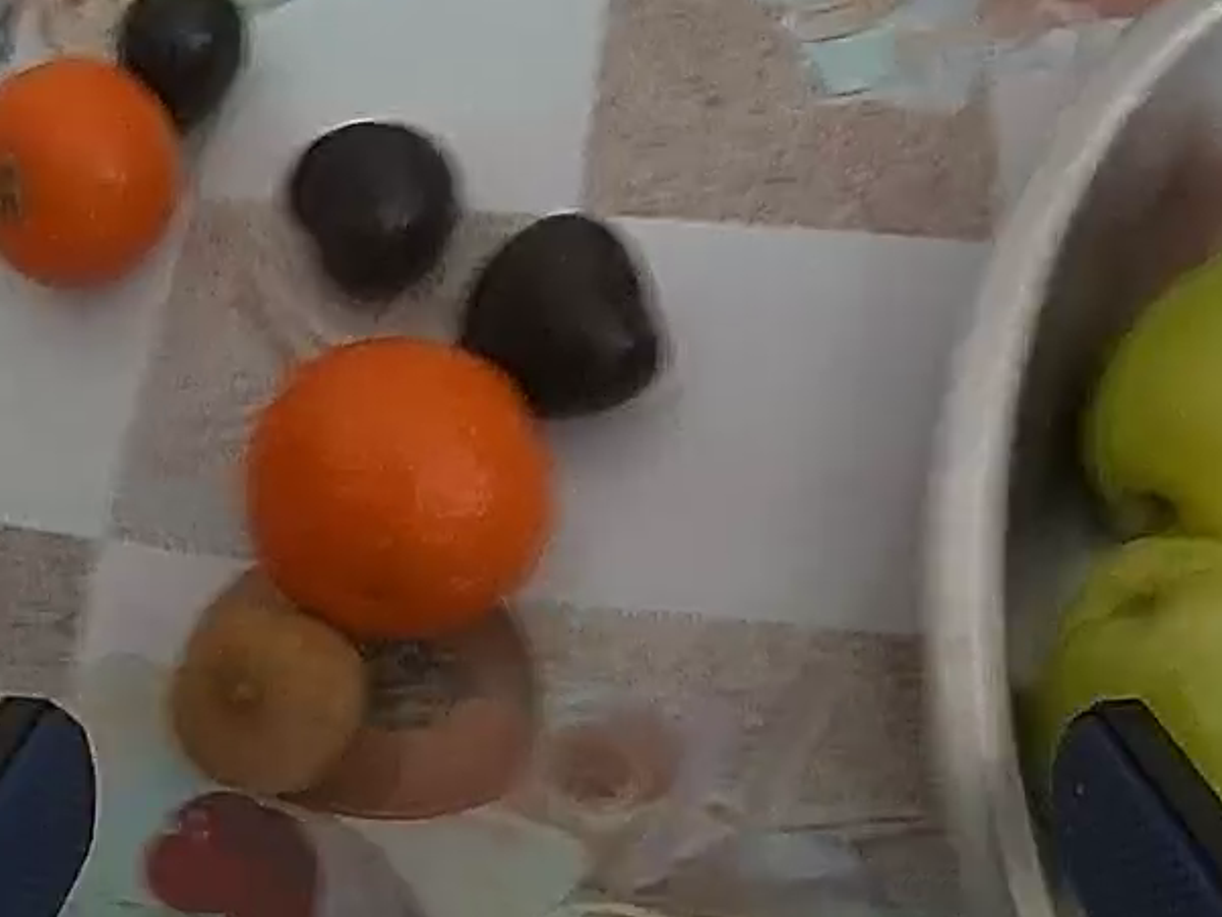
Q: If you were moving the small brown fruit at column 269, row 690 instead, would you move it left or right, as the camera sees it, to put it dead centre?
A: Right.
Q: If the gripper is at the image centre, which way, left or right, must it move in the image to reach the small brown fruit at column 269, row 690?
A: Left.
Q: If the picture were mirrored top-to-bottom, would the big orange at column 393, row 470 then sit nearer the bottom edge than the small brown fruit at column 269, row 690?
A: Yes.
